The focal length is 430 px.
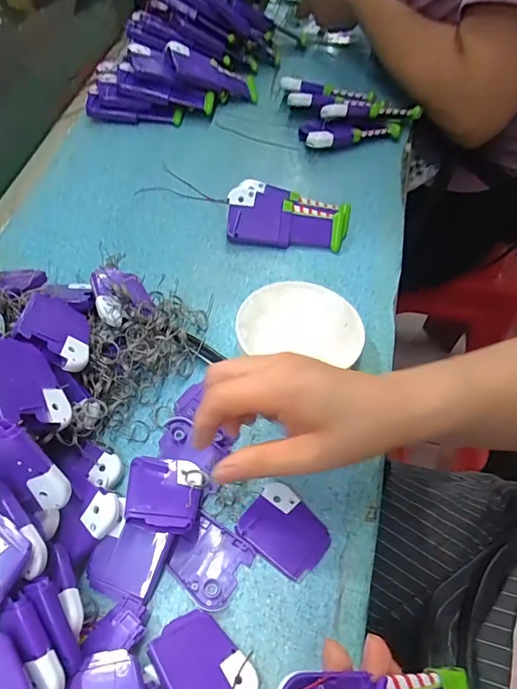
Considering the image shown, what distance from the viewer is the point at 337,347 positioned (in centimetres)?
37.8

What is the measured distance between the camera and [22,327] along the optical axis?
0.288 meters

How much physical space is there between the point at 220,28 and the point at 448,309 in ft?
1.948

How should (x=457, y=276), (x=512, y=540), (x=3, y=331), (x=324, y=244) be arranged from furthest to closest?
(x=457, y=276) → (x=324, y=244) → (x=512, y=540) → (x=3, y=331)

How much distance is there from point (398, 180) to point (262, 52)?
11.76 inches

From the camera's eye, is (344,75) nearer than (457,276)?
Yes

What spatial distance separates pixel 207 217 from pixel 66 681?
44.8 centimetres

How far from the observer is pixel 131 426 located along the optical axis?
13.09 inches

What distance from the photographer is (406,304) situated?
0.918 meters

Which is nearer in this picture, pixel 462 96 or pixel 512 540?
pixel 512 540

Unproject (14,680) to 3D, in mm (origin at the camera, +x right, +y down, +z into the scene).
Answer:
(-119, 163, 160)

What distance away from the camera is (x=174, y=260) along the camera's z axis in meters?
0.459

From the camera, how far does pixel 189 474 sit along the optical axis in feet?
0.958

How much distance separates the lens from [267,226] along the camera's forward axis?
48.1 cm

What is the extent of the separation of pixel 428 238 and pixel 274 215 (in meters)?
0.417

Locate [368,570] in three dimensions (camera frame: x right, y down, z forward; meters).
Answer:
(0.077, 0.163, 0.280)

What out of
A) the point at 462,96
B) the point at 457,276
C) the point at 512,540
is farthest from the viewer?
the point at 457,276

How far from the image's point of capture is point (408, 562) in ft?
1.186

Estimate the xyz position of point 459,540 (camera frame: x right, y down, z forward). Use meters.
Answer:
(0.180, 0.184, 0.373)

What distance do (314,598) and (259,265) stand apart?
1.048 ft

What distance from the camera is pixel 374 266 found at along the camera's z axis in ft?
1.575

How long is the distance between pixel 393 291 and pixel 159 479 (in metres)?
0.300

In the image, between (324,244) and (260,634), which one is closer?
(260,634)
